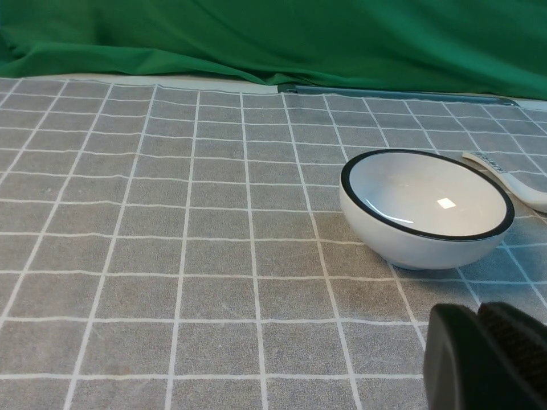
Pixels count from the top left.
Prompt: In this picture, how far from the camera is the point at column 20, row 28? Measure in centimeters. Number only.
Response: 56

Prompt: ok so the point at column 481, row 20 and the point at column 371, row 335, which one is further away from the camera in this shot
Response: point at column 481, row 20

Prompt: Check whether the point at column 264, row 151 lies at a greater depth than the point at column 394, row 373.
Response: Yes

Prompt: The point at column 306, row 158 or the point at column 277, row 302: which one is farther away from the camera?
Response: point at column 306, row 158

